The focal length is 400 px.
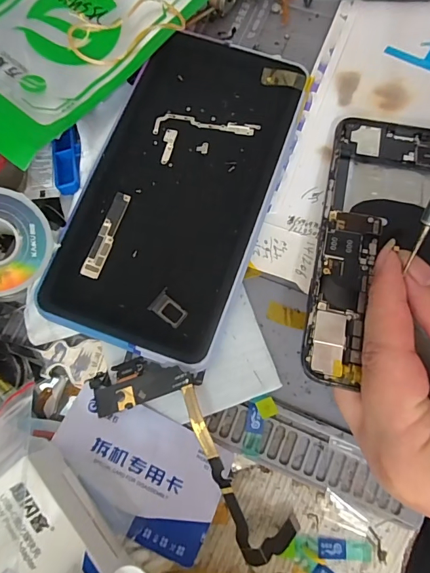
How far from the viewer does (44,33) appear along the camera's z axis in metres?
0.235

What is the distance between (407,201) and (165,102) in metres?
0.150

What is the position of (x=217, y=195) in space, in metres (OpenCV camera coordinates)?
(0.001, -0.052, 0.225)

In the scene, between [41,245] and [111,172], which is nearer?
[41,245]

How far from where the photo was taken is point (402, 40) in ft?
0.837

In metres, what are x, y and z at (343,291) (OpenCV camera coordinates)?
(0.061, 0.002, 0.189)

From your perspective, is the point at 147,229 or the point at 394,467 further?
the point at 147,229

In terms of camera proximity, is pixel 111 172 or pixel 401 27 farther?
pixel 401 27

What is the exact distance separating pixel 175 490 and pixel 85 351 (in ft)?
0.278

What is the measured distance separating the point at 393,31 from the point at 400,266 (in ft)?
0.597

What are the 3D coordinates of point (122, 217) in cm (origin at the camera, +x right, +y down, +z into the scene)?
(-5.2, -3.9, 22.3)

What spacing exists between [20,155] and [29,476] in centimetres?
15.3

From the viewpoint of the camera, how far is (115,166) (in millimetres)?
226

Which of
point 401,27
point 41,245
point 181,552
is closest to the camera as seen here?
point 181,552

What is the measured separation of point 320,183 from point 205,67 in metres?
0.100

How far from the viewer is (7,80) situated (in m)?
0.218

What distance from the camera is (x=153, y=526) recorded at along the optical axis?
0.180 m

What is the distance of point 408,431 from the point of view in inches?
5.69

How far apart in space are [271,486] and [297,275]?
0.111 metres

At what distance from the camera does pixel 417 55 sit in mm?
251

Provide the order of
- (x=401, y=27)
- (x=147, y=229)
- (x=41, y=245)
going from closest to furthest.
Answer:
(x=41, y=245)
(x=147, y=229)
(x=401, y=27)

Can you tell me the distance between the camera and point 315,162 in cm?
23.6

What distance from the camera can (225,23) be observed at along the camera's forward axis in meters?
0.272
